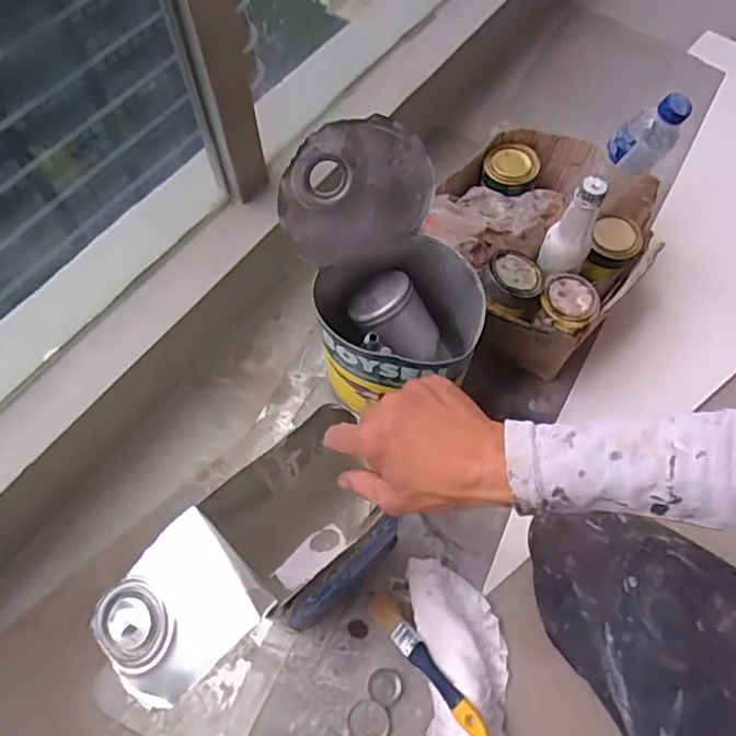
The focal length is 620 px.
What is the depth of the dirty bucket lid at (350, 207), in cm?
60.1
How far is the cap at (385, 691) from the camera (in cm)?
64.3
